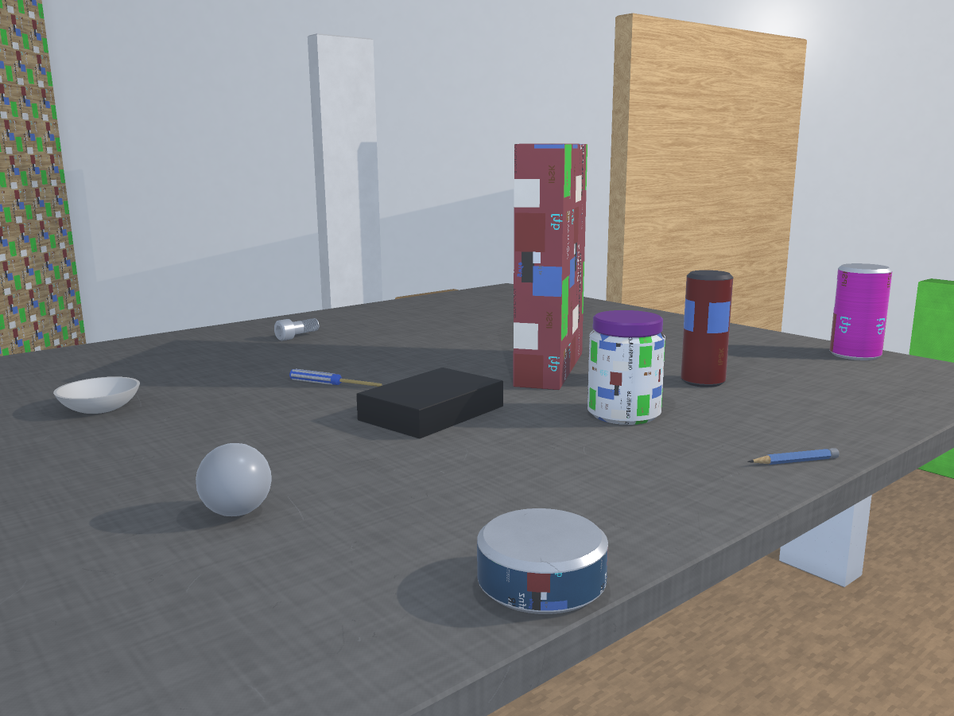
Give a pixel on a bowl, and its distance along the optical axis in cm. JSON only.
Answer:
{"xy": [97, 391], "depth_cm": 93.5}

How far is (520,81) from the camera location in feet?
13.082

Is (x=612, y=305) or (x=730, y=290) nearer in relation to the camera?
(x=730, y=290)

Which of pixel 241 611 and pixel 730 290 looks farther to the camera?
pixel 730 290

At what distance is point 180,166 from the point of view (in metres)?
4.244

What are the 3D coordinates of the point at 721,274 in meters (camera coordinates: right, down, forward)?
(0.286, -0.098, 0.952)

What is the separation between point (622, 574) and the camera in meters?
0.548

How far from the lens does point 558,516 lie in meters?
0.555

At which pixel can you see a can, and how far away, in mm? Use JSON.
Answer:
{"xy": [542, 561], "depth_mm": 495}

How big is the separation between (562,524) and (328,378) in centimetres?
51.0

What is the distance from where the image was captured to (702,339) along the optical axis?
3.139ft

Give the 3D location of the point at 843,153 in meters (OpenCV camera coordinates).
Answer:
(1.773, -0.985, 3.936)

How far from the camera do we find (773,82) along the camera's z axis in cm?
239.5

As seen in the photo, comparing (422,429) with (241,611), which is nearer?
(241,611)

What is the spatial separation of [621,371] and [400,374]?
32.4 cm

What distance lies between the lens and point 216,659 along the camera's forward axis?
0.459 m

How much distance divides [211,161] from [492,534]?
4.103 meters

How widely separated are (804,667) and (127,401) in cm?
168.2

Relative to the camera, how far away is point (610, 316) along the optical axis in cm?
85.0
